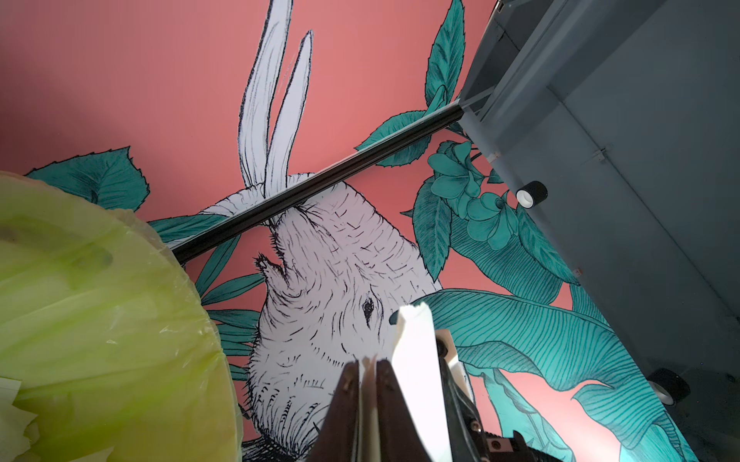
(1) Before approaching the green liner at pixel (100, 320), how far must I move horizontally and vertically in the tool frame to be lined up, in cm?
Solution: Left by 24.7 cm and down by 9.8 cm.
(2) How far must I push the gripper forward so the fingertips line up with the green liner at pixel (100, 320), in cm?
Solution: 11.7 cm.
